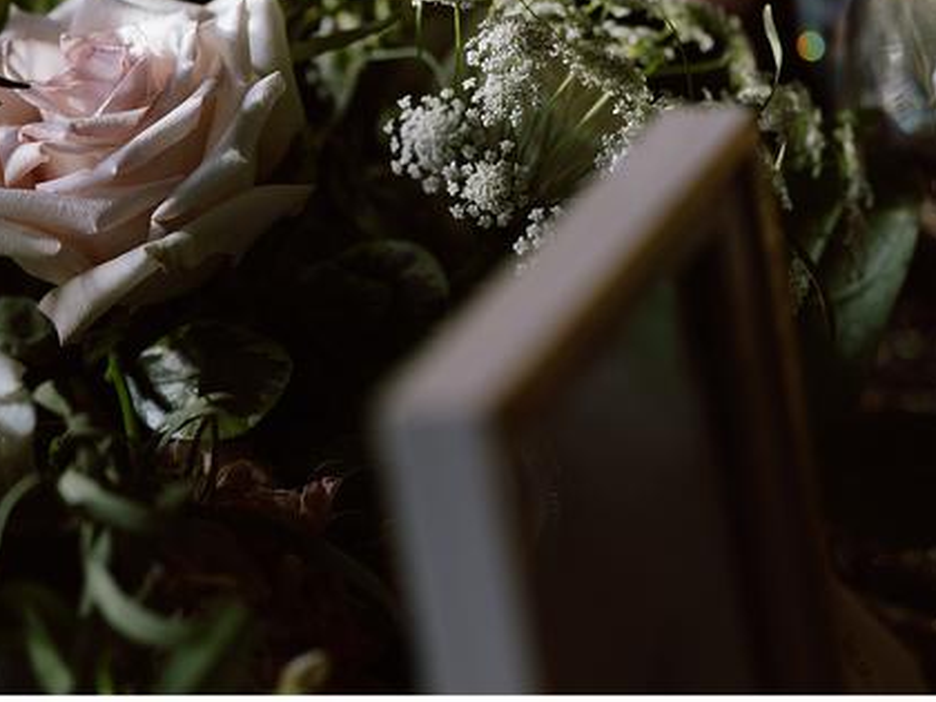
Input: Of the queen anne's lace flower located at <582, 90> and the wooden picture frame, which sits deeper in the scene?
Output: the queen anne's lace flower
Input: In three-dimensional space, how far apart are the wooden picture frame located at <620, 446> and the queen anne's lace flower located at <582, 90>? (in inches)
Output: 5 in
